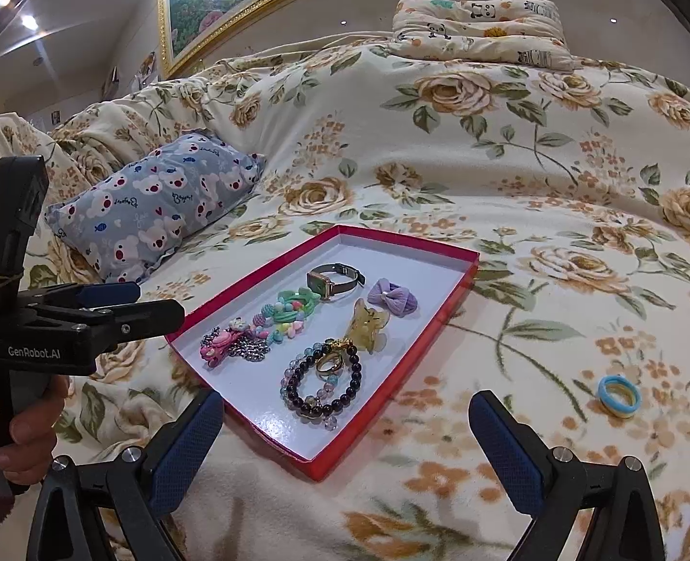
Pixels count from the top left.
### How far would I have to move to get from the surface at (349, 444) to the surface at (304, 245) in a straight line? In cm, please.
28.3

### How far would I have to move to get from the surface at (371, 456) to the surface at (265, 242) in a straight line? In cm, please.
47.0

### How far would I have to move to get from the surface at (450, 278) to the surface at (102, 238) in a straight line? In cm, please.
67.3

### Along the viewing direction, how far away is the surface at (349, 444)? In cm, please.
16.5

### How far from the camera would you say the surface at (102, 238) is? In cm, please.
48.5

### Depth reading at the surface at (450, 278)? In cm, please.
33.3

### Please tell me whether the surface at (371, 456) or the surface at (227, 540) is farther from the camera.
surface at (371, 456)

